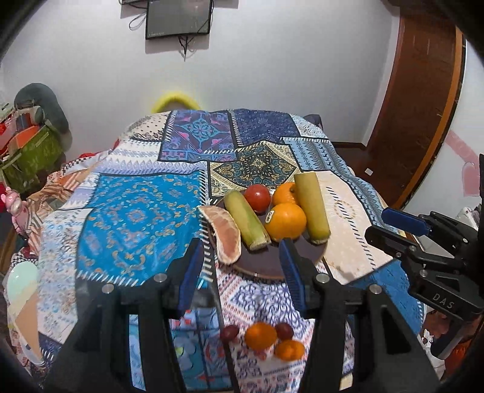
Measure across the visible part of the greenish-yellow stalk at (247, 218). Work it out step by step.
Real size ≈ 3.2 cm
Endpoints: (236, 225), (256, 214)
Size in pixels = sqrt((256 - 236)^2 + (225 - 214)^2) = 23 px
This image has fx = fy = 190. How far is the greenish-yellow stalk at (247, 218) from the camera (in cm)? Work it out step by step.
Depth = focal length * real size / size in pixels = 190 * 3.2 / 23 = 26.4 cm
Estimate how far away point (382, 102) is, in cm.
143.2
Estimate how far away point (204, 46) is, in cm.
88.6
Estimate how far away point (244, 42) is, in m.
0.925
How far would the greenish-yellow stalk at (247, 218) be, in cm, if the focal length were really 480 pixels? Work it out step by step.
Depth = focal length * real size / size in pixels = 480 * 3.2 / 23 = 66.8 cm
